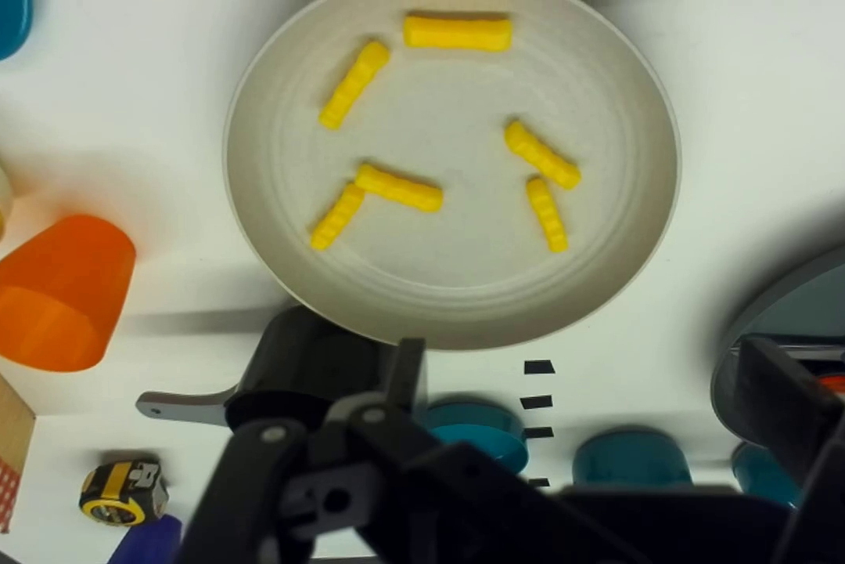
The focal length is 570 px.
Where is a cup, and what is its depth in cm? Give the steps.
Pixel: (52, 323)
Edges: (19, 363), (73, 216)
Apparent size = √((73 − 19)² + (363 − 216)²) = 157 px
Real size ≈ 9.6 cm
Depth = focal length × real size ÷ apparent size = 570 × 9.6 ÷ 157 = 34.9 cm
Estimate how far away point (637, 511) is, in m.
0.091
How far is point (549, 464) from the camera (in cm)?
59.0
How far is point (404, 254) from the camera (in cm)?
38.3
